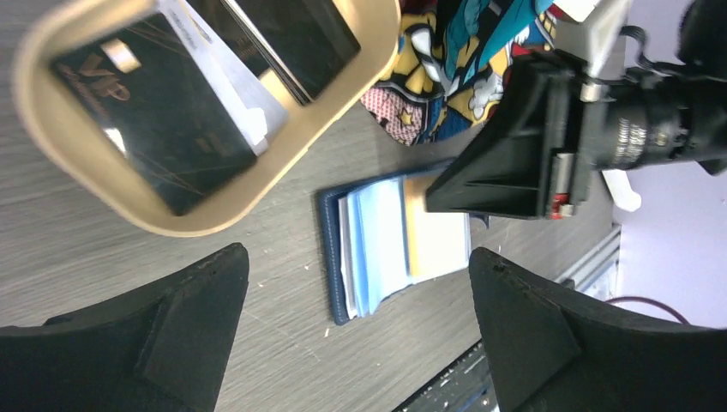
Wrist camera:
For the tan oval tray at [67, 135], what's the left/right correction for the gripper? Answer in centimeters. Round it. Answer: 12 cm left
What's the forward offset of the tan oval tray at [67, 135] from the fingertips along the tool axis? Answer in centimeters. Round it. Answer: 4 cm
